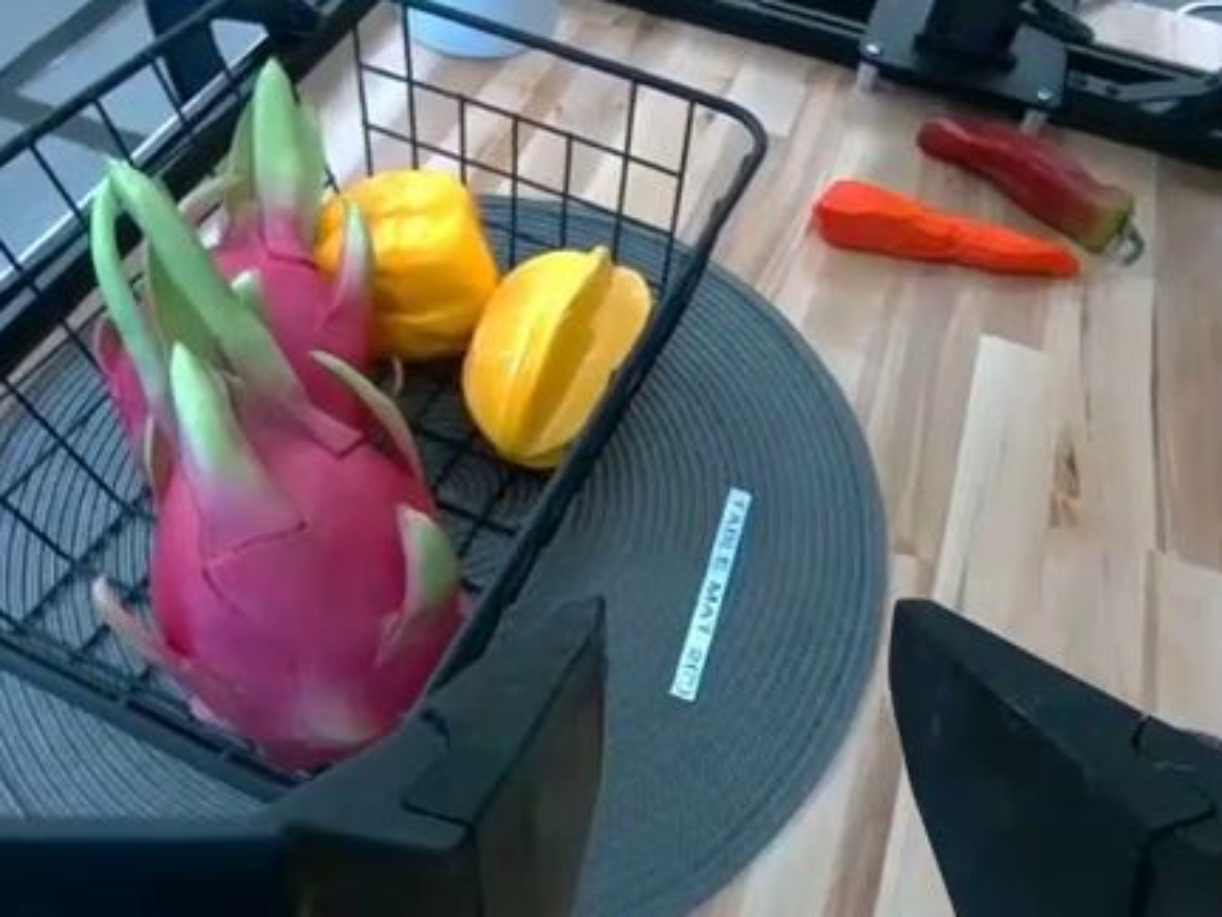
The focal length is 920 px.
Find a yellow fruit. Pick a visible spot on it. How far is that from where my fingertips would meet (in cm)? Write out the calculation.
Where the fingertips would meet: at (766, 644), depth ≈ 11.0 cm
Yellow fruit: at (567, 315), depth ≈ 35.7 cm
Forward = object depth - fingertip depth = 35.7 - 11.0 = 24.7 cm
Right of the fingertips ≈ -5.5 cm
Down from the fingertips ≈ -8.4 cm
Straight-line distance = √(forward² + right² + down²) = √(24.7² + (-5.5)² + (-8.4)²) = 26.7 cm
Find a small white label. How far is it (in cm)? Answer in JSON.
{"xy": [736, 513], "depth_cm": 38.5}
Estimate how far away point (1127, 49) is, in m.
0.580
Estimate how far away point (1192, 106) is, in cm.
53.6
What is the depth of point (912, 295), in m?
0.471
